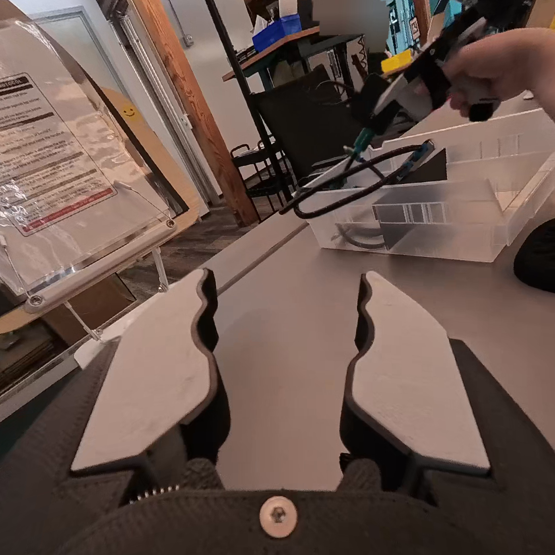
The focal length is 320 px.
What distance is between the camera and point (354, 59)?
3.336 metres

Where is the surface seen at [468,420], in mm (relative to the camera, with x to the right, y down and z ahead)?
(41, 31, 65)

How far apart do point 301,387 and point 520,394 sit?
0.565 ft

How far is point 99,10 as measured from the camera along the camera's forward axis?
3.581m

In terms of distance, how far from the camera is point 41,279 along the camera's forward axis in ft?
1.318

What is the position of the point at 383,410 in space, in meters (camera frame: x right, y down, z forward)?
(0.023, 0.030, 0.068)

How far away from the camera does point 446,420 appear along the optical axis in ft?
0.214

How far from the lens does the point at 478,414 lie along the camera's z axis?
0.066m

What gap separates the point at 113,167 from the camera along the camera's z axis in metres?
0.474

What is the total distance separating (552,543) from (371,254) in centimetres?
43.8

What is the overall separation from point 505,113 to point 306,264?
80.9 cm

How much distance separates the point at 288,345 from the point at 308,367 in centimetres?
4.8

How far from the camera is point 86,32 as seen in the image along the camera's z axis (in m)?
3.575

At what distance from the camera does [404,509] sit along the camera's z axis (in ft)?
0.157

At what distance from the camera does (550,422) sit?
0.192 m

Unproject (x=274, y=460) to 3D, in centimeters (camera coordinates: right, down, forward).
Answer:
(-0.1, 14.6, 24.4)
